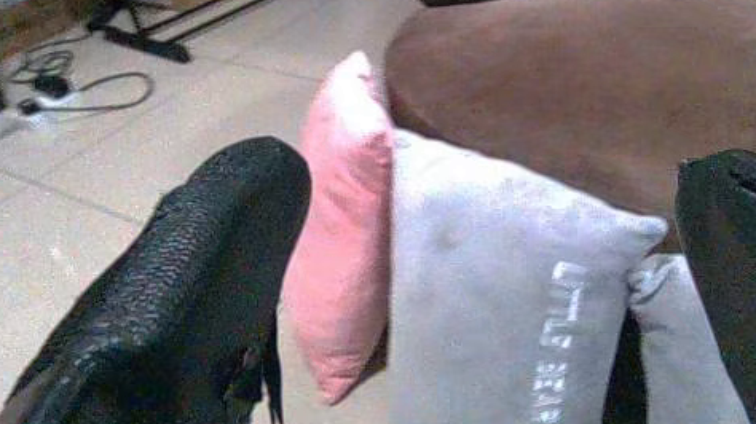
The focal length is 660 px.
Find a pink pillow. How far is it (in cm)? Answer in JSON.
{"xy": [335, 289], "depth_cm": 78.4}
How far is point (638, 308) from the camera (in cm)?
51.5
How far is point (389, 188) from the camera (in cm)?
70.6
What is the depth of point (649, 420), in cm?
54.0
